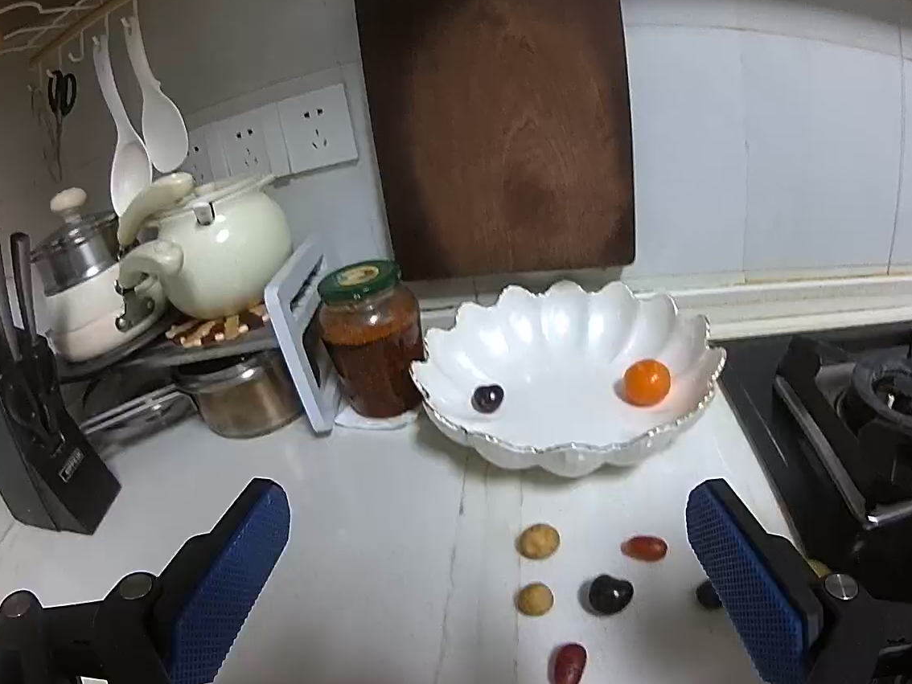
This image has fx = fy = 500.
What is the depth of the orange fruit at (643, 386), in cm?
47.1
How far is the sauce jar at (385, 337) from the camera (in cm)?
47.9
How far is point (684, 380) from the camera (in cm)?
44.3
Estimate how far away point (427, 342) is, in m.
0.485
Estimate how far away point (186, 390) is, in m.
0.450
